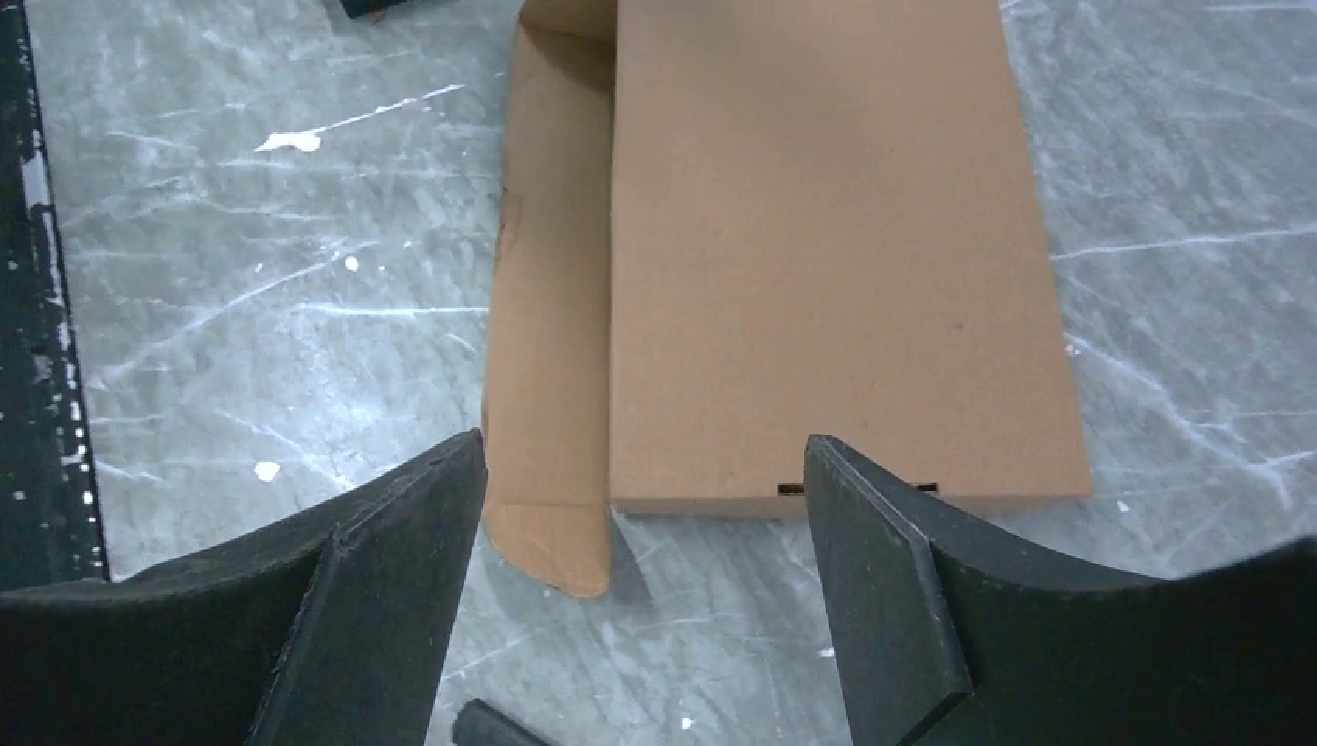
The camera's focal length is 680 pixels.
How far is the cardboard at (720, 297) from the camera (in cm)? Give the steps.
Actual size ≈ 24.4 cm
Edge pixels: (494, 297), (1055, 297)
Size in pixels = 1055 − 494 = 561 px
Depth = focal length × actual size / size in pixels = 680 × 24.4 / 561 = 29.6 cm
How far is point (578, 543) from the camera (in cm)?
27.9
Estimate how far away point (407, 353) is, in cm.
32.4
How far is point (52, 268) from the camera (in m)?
0.33
